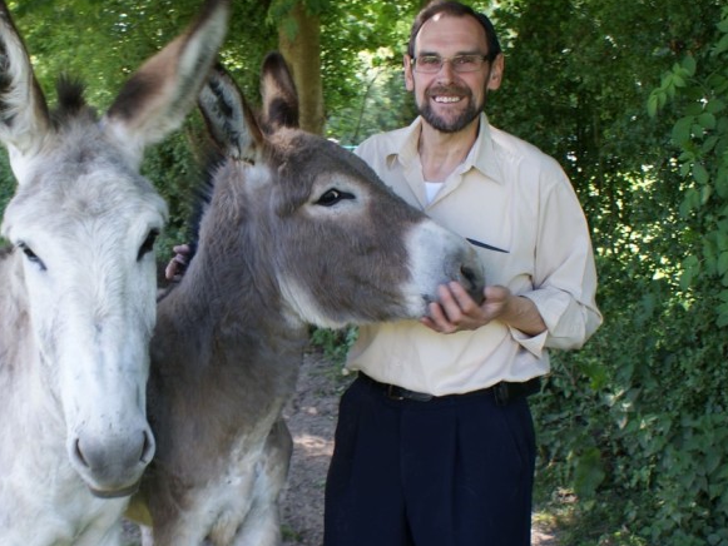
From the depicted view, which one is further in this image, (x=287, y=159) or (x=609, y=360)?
(x=609, y=360)

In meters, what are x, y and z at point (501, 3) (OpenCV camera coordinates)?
(0.94, -1.89, 6.96)

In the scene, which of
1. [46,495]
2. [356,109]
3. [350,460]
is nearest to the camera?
[46,495]

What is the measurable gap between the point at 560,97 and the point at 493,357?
350 cm

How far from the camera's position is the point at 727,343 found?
5.15 metres

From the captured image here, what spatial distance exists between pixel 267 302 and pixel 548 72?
373 centimetres

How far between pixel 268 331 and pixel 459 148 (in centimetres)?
85

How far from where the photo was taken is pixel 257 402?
2.96 meters

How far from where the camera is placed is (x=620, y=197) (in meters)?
5.81

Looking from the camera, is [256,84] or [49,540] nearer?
[49,540]

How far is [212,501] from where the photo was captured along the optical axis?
2993mm

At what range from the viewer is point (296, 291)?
284 centimetres

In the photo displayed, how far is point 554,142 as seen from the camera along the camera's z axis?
6.12 meters

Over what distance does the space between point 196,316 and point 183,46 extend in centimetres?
89

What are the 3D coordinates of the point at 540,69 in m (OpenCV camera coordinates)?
(1.07, -1.26, 6.15)

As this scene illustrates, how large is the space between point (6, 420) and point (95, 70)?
442 centimetres

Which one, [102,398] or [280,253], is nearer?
[102,398]

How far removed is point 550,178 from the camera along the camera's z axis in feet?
10.0

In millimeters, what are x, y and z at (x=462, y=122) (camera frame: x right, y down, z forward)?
(292, -458, 2979)

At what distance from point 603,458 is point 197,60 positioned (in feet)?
13.8

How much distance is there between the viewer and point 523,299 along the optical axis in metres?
2.81

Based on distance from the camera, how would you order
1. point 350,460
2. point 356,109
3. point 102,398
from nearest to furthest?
point 102,398, point 350,460, point 356,109

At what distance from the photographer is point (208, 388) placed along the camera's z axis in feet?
9.72
